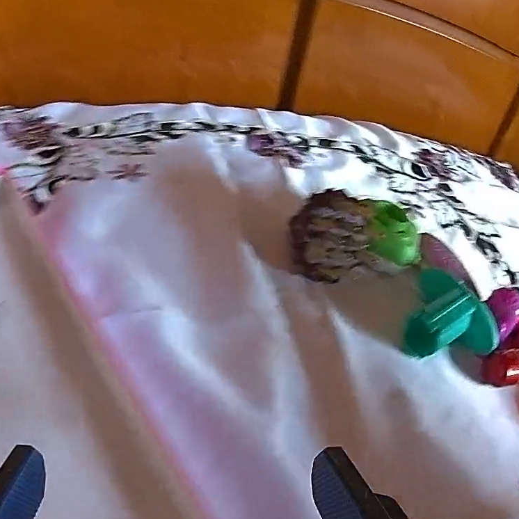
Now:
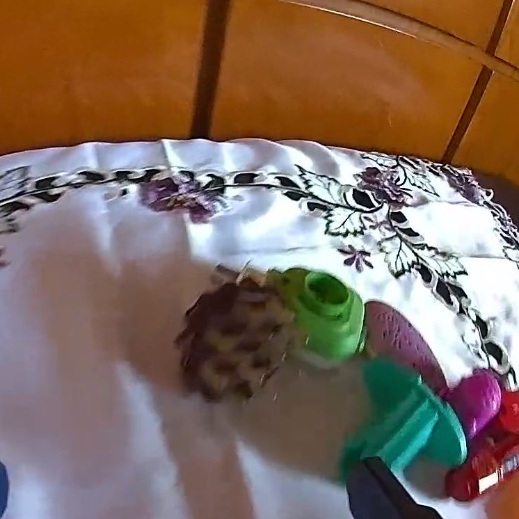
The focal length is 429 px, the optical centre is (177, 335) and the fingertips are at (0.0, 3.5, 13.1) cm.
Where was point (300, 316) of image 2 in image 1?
[375, 227]
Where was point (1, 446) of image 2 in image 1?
[150, 290]
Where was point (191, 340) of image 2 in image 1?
[295, 235]
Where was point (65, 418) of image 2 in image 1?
[201, 276]
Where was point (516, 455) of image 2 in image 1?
out of view
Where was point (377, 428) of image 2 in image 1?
[429, 306]
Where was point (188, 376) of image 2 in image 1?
[293, 259]
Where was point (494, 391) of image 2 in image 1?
out of view
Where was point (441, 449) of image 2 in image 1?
[478, 341]
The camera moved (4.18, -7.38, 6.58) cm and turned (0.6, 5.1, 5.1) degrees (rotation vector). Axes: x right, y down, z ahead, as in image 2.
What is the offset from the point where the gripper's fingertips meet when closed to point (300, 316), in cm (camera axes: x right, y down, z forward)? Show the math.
Match in image 1: (375, 227)
Lens distortion: too large to triangulate
Depth ~ 21.7 cm
Right of the camera ~ 6.4 cm
Down from the camera ~ -1.0 cm
From the fingertips = (right, down, depth) - fingertips = (6.4, -1.0, 21.7) - (0.0, 3.5, 13.1) = (6.4, -4.5, 8.6) cm
Between the fingers? no
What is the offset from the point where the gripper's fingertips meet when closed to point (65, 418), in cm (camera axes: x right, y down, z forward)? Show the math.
Match in image 1: (201, 276)
Lens distortion: small
With the camera's turn undone = (201, 276) rotated by (-0.6, -5.1, -5.1) degrees = (158, 280)
Shift in y = 280 - 418 = -138 px
Pixels from centre = 280 - 335 = -55 px
Depth = (focal length * move down - pixels from centre * move ahead) / shift = (429 * (-7.38) - (-55) * 6.58) / (-138) = (-3166.02 - (-361.9)) / (-138) = -2804.12 / (-138) = 20.3 cm
Right of the camera ~ -5.5 cm
Down from the camera ~ 4.1 cm
From the fingertips = (right, down, depth) - fingertips = (-5.5, 4.1, 20.3) - (0.0, 3.5, 13.1) = (-5.5, 0.6, 7.2) cm
Between the fingers? no
